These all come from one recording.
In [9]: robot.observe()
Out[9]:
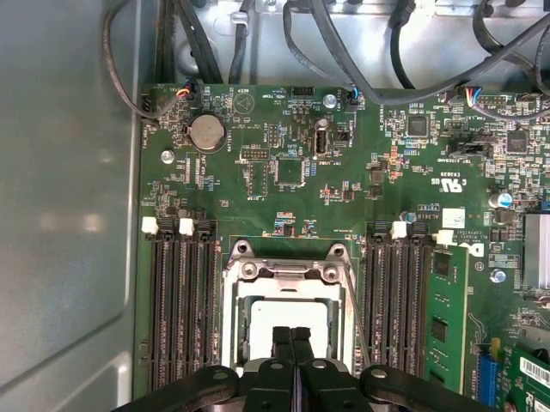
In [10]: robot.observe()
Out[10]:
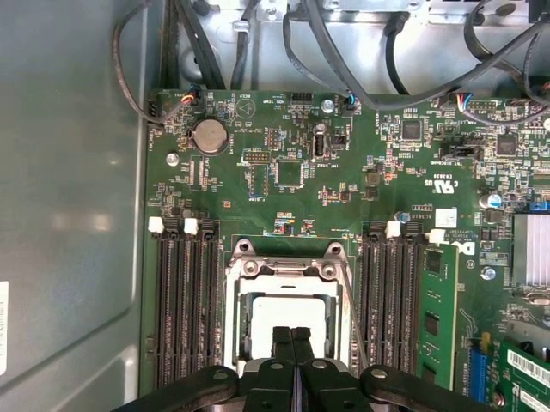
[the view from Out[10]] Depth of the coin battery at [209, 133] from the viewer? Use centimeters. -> 20.5 cm
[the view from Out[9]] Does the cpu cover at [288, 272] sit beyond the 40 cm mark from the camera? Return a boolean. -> False
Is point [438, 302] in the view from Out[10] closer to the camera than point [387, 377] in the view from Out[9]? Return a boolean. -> False
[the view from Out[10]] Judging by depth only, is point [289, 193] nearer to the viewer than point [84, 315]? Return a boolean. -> False
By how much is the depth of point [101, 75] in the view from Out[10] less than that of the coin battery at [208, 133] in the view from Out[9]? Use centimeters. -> 3.4 cm
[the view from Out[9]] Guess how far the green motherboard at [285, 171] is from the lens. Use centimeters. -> 20.0 cm
